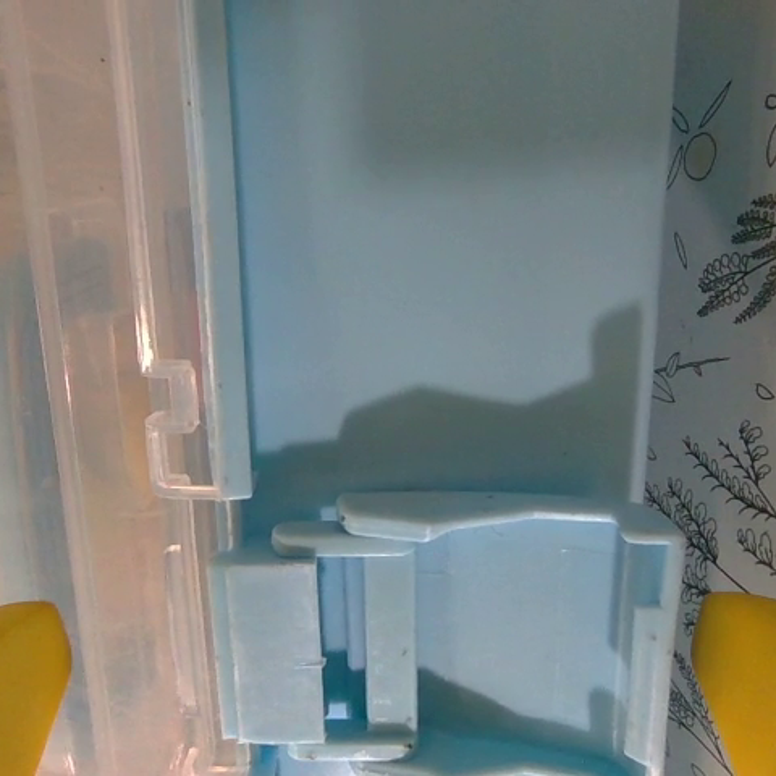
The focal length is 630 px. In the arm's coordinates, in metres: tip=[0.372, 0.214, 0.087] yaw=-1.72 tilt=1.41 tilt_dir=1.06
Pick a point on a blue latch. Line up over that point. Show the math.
Blue latch: pixel (450, 631)
Going straight down, the gripper lands at: (381, 628)
Error right in the image ≈ 0.009 m
Error up in the image ≈ 0.003 m
Image right, in the arm's axes = (cos(yaw), sin(yaw)) = (cos(-1.72), sin(-1.72)) = (-0.149, -0.989)
Image up, in the arm's axes = (-sin(yaw), cos(yaw)) = (0.989, -0.149)
Move = error right × image right + error up × image up = 0.009 × (-0.149, -0.989) + 0.003 × (0.989, -0.149) = (0.002, -0.009) m
Target = tip + move = (0.372, 0.214) + (0.002, -0.009) = (0.374, 0.205) m
Distance to move = √(0.002² + (-0.009)²) = 0.009 m
Lined up before moving (within 0.02 m)? 0.009 < 0.02, so yes
